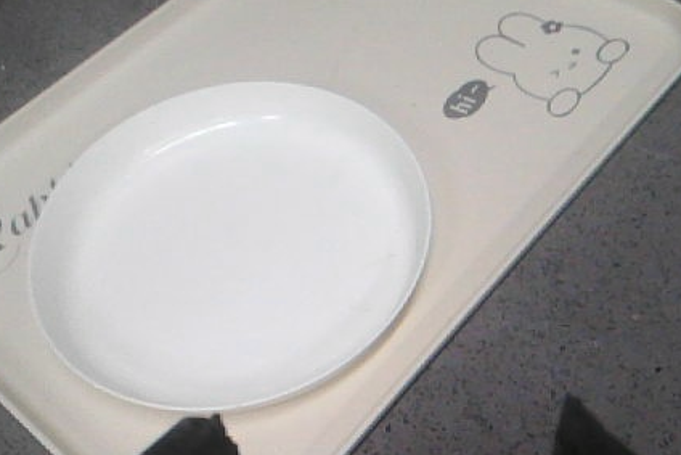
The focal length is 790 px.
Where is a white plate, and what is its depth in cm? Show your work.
Position in the image: (232, 245)
Opposite edges: (32, 246), (428, 246)
Size in the image = 428 - 32 = 396 px
Physical size ~ 18.1 cm
Depth = focal length * physical size / size in the image = 790 * 18.1 / 396 = 36.1 cm
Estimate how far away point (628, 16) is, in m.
0.443
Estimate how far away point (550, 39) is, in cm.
44.0
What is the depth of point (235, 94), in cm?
41.3
